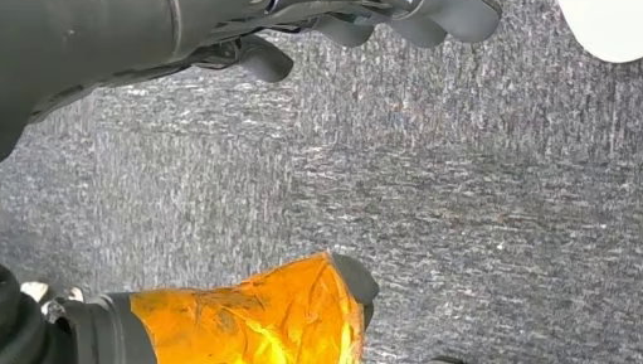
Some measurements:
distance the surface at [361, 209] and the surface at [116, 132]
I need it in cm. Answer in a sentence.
The segment joining the surface at [361, 209] and the surface at [116, 132] has a length of 55.3 cm.

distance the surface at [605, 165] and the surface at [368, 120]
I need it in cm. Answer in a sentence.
The segment joining the surface at [605, 165] and the surface at [368, 120] has a length of 30.7 cm.

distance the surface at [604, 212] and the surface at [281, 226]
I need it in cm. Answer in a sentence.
The segment joining the surface at [604, 212] and the surface at [281, 226] has a length of 44.8 cm.

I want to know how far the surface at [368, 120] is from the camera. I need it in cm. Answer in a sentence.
The distance between the lens and the surface at [368, 120] is 74.2 cm.

